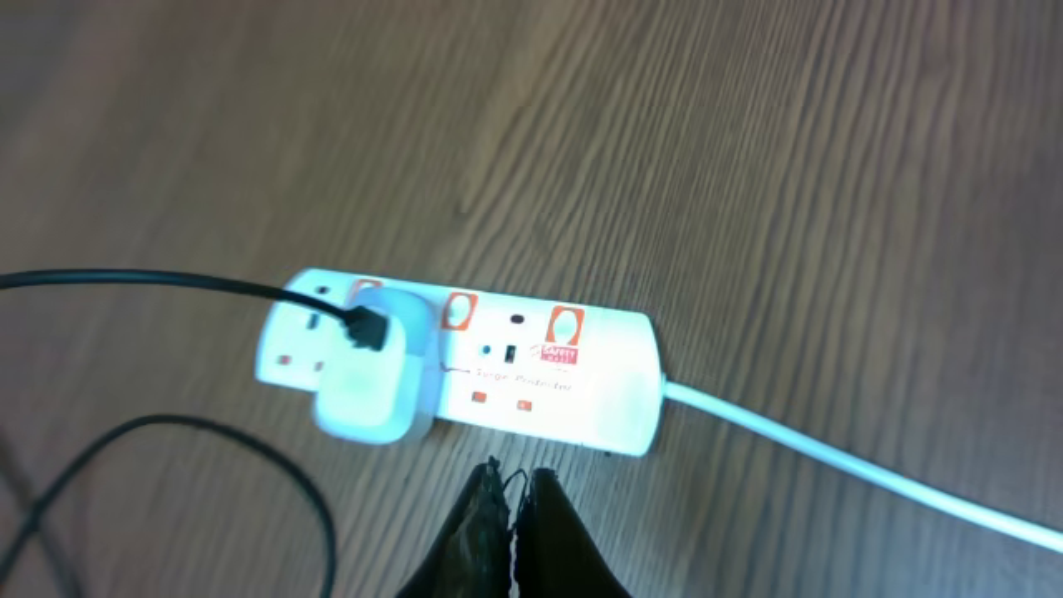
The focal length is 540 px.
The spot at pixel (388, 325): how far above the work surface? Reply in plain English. It's 6.0 cm up.
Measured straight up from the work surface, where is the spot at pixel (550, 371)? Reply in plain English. It's 2.6 cm up.
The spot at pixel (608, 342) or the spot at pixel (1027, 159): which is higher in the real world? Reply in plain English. It's the spot at pixel (608, 342).
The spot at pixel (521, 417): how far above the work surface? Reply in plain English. Its height is 2.3 cm.
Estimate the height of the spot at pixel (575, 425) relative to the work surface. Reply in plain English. Its height is 2.2 cm.
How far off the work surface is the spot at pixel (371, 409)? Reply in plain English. It's 5.1 cm up.
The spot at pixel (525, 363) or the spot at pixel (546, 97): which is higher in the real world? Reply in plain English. The spot at pixel (525, 363) is higher.
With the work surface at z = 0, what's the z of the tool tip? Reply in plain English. The tips are 17.5 cm up.
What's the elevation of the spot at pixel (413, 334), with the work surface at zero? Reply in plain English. Its height is 5.5 cm.
